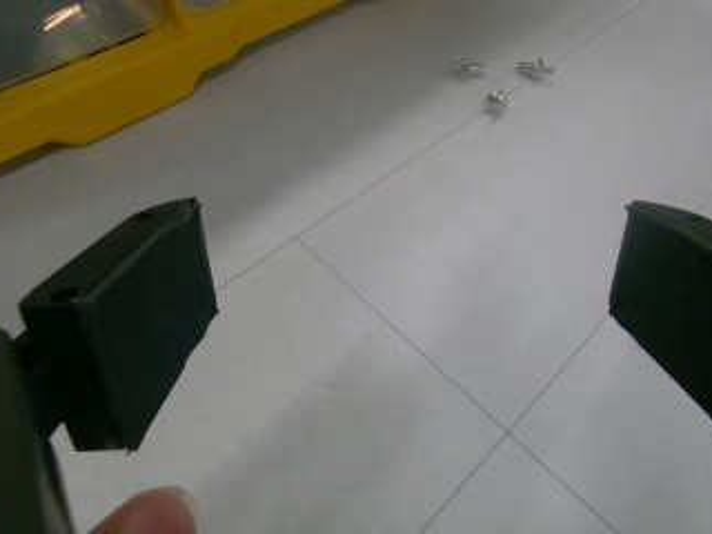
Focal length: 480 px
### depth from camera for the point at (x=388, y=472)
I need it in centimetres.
12.3 cm.

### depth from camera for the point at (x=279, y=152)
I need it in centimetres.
19.3 cm.

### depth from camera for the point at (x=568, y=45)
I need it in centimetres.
23.8 cm.

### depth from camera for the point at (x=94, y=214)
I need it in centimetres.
17.4 cm.

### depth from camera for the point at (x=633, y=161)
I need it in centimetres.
19.2 cm.

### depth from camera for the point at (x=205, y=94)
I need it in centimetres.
21.5 cm.

